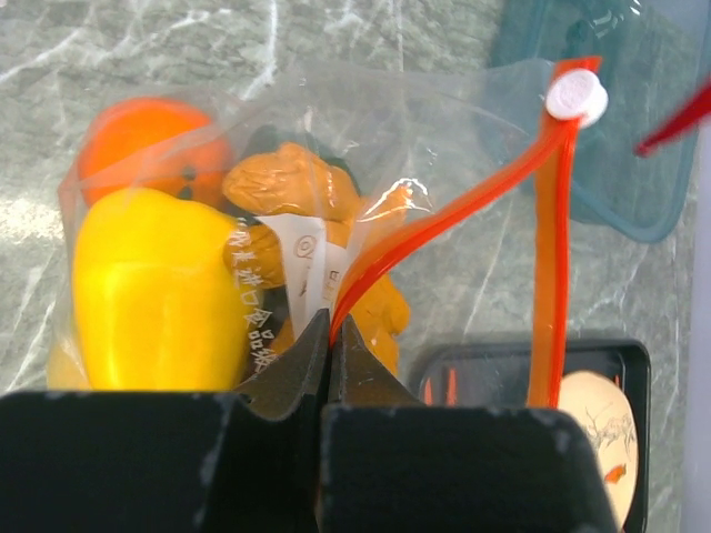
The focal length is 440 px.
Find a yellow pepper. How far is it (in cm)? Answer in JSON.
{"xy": [161, 310], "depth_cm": 15.8}
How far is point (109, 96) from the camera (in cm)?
24.7
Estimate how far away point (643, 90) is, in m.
0.538
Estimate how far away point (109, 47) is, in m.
0.248
